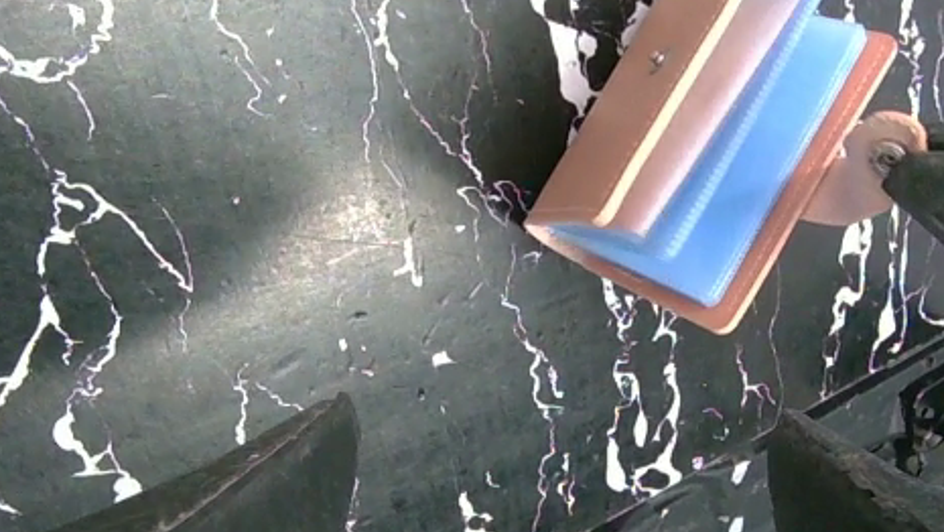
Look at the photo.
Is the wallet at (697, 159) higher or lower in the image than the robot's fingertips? Higher.
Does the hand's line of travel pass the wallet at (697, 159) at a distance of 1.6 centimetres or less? No.
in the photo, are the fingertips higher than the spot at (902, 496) Yes.
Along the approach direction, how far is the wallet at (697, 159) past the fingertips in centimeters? ~8.9 centimetres.
